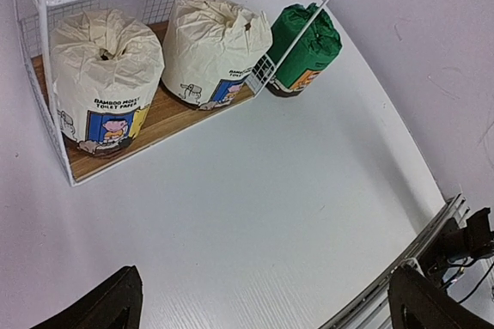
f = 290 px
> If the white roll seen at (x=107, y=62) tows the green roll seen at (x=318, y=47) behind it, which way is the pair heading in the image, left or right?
Left
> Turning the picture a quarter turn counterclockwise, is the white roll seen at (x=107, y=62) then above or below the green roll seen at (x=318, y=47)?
Below
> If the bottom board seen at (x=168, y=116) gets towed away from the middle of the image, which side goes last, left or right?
Right
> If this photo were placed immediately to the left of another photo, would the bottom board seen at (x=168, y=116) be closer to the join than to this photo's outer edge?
No
